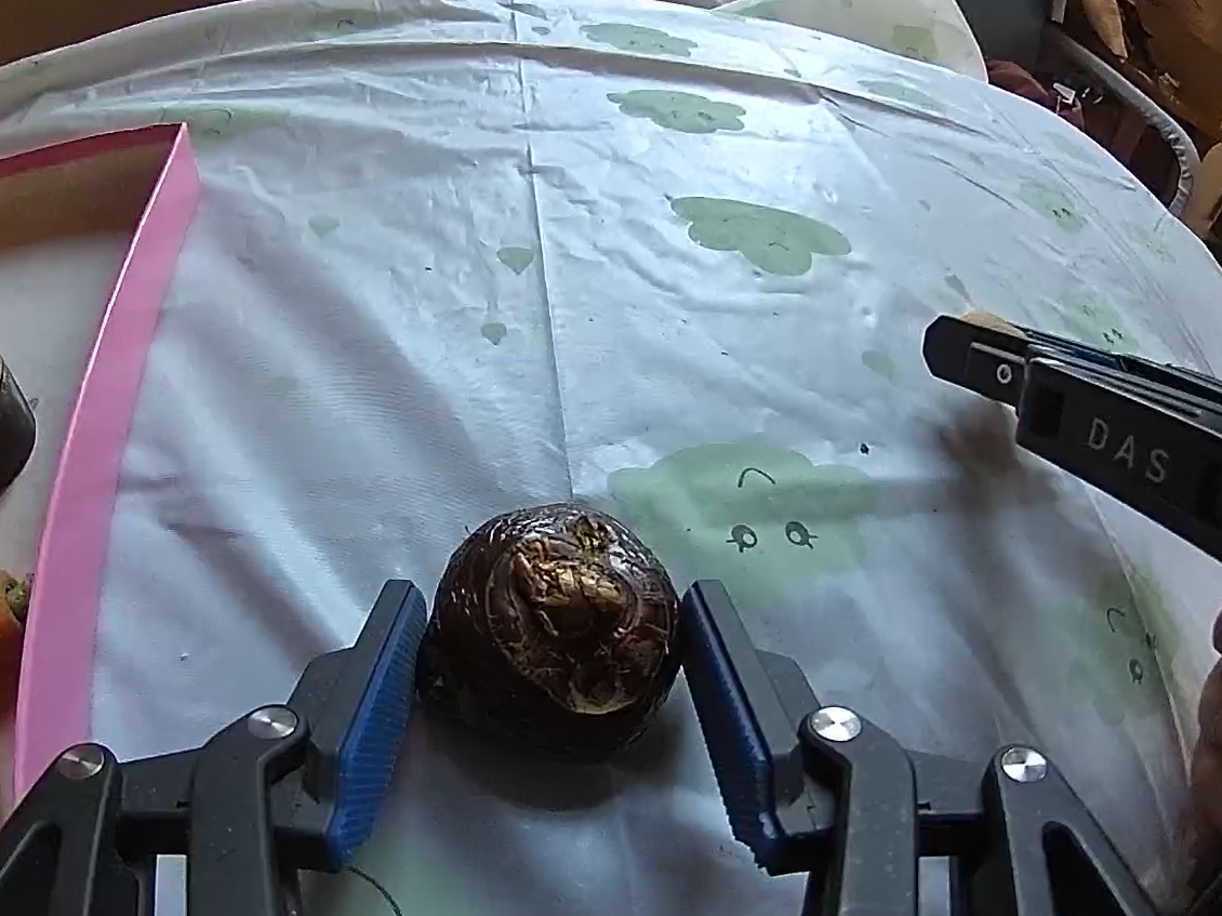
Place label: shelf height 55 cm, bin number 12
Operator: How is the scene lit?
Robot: Daylight-like, with soft shadows and some glare
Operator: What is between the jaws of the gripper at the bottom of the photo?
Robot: A shiny dark brown round object
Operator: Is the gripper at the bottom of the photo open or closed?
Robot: Partly open
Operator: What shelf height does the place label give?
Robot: 55 cm
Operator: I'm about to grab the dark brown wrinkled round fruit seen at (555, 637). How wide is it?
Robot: 43 millimeters
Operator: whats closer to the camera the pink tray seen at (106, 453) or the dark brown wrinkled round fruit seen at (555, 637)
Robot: The dark brown wrinkled round fruit
